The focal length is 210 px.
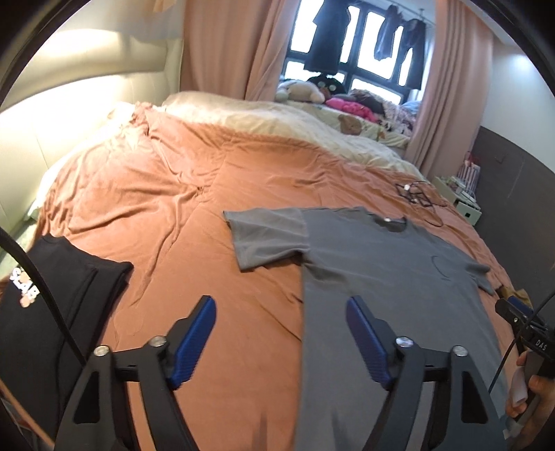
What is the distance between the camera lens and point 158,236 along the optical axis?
0.382 meters

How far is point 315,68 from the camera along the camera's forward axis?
1.336 meters

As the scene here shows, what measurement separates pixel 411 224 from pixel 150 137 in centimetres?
92.4

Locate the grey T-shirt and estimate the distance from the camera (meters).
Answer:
(389, 295), 0.361 meters

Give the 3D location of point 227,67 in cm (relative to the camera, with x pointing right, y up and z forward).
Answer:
(-34.7, 116.6, 105.9)

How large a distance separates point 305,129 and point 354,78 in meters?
1.599

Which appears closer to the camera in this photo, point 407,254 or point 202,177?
point 407,254

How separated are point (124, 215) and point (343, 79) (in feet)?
7.617

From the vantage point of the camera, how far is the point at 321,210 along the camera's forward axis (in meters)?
0.560

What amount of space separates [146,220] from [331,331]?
43.3cm

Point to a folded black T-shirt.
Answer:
(74,289)

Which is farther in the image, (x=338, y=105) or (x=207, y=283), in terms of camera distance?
(x=338, y=105)

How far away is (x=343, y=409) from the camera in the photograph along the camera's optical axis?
196 millimetres

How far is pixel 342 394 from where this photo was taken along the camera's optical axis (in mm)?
214

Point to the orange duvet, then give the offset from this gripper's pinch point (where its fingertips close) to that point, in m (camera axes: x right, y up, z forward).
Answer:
[156,208], offset (-0.292, 0.112, 0.319)

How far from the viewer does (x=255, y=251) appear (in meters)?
0.389

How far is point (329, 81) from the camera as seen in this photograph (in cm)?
154.5

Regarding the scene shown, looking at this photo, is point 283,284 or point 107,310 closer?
point 107,310

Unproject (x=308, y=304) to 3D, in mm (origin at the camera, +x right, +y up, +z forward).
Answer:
(46, -98, 321)

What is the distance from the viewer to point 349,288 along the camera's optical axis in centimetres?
35.9
